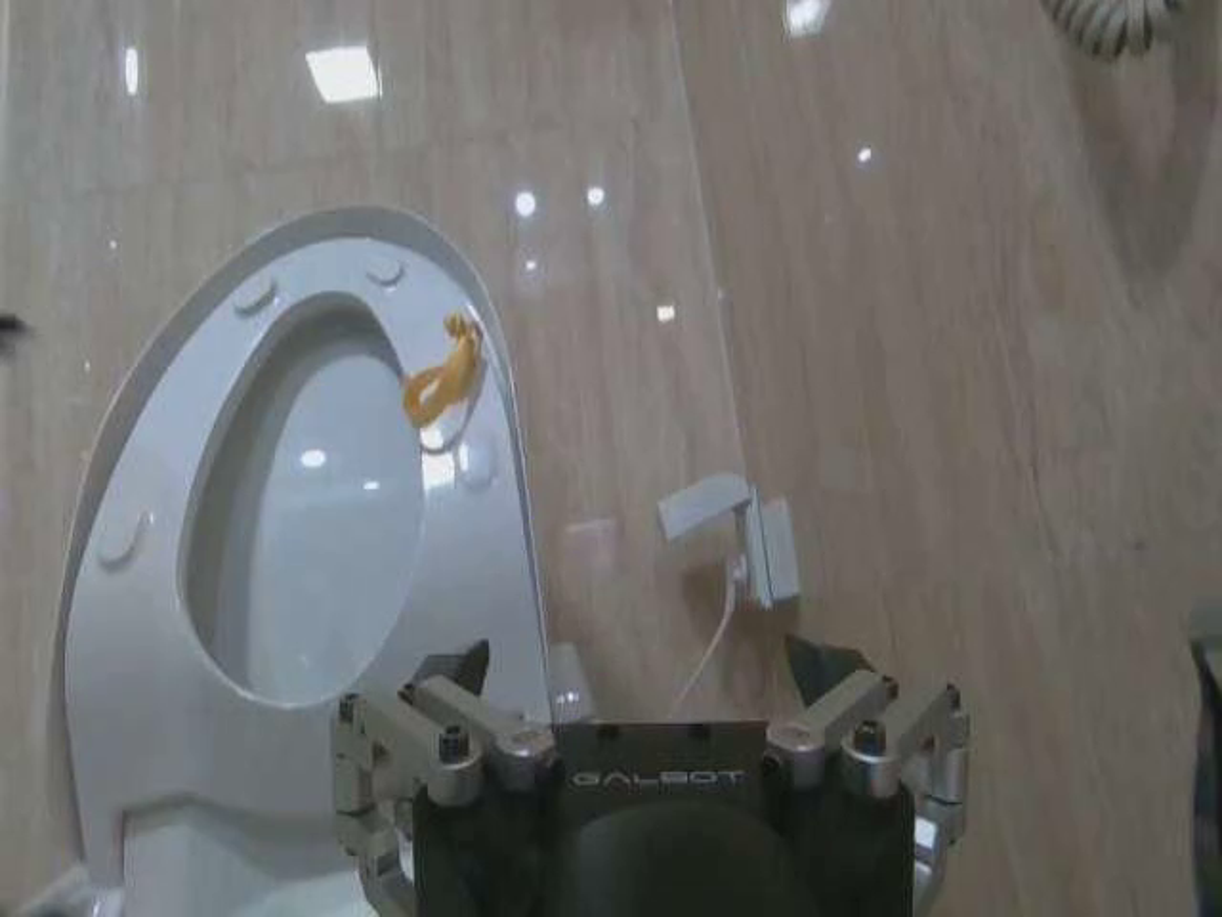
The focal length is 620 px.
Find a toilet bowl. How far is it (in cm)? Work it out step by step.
Pixel: (281, 543)
Edges: (65, 580), (532, 548)
Apparent span = √((532 − 65)² + (580 − 548)²) = 468 px
True span ≈ 40.3 cm
Depth = focal length × true span / apparent span = 620 × 40.3 / 468 = 53.4 cm
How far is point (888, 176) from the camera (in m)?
0.477
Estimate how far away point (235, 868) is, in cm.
47.8
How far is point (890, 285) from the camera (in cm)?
49.2
